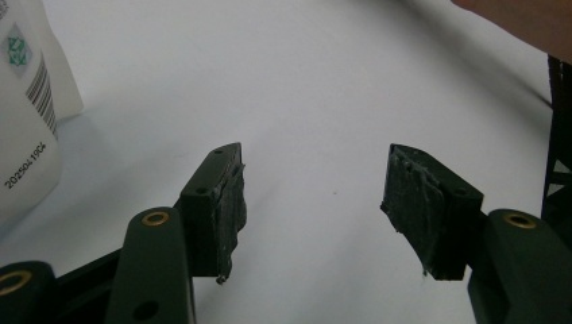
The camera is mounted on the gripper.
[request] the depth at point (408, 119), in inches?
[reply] 9.3 inches
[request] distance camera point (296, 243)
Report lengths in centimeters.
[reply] 15.5 centimeters
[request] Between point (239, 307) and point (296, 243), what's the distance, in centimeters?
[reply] 4.2 centimeters
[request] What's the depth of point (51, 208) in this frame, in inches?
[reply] 4.9 inches
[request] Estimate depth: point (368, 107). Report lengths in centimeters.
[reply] 22.6 centimeters
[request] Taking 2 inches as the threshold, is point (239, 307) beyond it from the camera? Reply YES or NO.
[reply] YES
